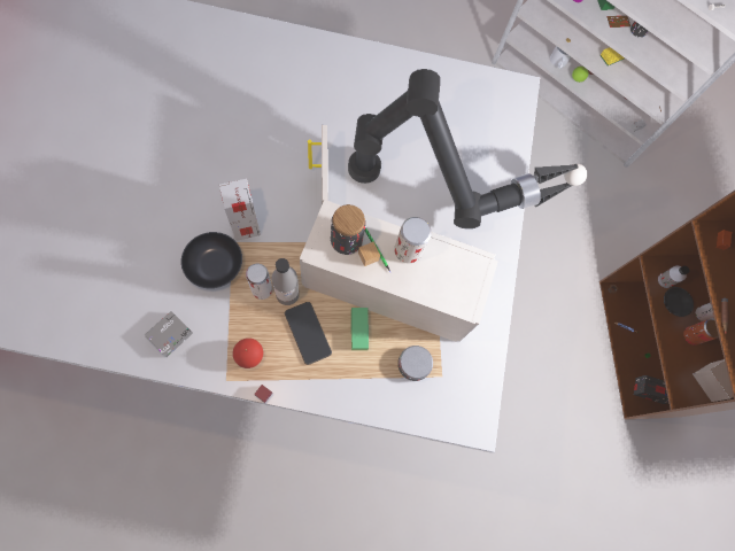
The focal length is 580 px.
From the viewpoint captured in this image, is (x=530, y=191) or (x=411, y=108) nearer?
(x=411, y=108)

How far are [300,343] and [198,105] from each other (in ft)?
2.470

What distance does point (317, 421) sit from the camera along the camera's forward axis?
216.2 cm

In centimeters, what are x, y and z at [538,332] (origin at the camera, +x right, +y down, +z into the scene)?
(68.2, 22.7, 233.7)

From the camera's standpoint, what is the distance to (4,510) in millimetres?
1989

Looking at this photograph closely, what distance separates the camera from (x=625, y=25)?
2.252m

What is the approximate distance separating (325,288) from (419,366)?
0.993 ft

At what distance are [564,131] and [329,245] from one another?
1.731m

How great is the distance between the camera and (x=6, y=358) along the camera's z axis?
84.50 inches

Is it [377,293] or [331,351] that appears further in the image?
[331,351]

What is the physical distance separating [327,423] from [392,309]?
2.926 feet

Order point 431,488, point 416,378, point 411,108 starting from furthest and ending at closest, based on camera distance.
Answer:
point 431,488, point 416,378, point 411,108

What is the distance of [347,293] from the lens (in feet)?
4.707

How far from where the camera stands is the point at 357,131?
1.448m

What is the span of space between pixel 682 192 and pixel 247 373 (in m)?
2.142

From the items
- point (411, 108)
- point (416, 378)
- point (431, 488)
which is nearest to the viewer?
point (411, 108)

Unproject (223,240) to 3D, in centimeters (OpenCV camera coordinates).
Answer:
(-37.3, -9.1, 151.3)

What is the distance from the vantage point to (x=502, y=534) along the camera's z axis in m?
2.089

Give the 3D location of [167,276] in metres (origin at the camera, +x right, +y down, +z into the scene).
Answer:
(-0.512, 0.001, 1.495)

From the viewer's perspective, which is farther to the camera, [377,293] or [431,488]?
[431,488]

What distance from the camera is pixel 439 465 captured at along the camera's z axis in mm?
2147

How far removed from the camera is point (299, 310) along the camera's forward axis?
1485 millimetres

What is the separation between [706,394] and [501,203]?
3.625 ft
